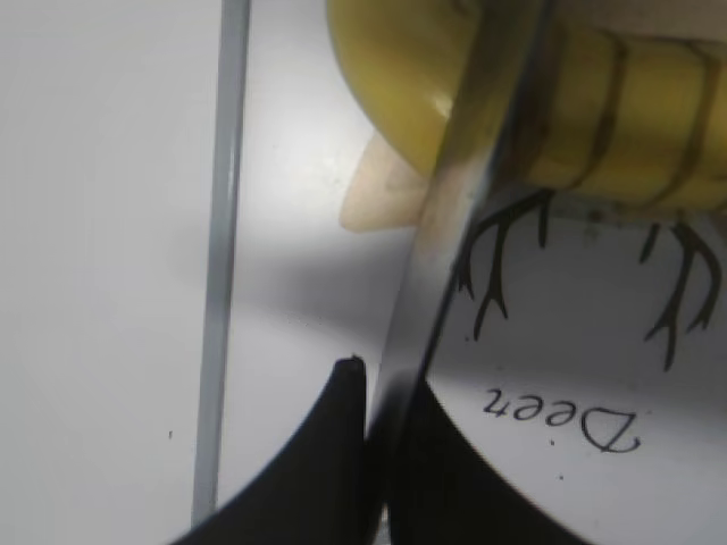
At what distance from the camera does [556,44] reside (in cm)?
11.1

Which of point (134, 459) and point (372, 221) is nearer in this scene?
point (372, 221)

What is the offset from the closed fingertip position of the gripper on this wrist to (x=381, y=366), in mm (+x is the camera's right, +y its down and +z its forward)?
(2, 0, 45)

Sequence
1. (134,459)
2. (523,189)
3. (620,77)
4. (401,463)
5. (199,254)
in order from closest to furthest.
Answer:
(401,463) < (620,77) < (523,189) < (199,254) < (134,459)

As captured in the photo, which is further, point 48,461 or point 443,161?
point 48,461

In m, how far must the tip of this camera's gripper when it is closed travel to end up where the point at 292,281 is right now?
0.055

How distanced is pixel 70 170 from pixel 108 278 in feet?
0.112

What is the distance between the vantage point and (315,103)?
148 mm

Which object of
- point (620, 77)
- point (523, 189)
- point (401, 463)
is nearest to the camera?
point (401, 463)

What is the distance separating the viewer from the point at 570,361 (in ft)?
0.520

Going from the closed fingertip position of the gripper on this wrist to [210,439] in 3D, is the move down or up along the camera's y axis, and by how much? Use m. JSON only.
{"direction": "down", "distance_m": 0.027}

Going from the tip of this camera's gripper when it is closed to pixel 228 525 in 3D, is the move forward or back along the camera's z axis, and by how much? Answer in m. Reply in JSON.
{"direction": "back", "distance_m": 0.056}

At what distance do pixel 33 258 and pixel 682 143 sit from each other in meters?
0.181

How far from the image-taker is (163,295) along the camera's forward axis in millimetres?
174

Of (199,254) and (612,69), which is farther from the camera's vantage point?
(199,254)

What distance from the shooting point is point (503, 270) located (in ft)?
0.505

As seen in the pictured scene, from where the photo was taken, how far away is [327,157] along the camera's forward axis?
0.152m

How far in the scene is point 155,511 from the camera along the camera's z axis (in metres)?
0.197

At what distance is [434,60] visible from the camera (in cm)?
11.5

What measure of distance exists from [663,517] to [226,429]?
13.6 cm

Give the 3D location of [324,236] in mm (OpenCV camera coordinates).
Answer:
(-12, -6, 158)

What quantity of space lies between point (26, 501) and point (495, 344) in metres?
0.177

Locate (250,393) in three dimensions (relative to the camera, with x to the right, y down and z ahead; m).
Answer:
(-0.036, 0.043, 0.174)

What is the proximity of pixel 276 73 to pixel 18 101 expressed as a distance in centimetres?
8.0

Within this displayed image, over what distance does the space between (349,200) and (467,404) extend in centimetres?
7.0

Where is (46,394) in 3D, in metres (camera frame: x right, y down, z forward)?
(-0.108, 0.047, 0.189)

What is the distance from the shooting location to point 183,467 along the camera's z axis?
7.46 inches
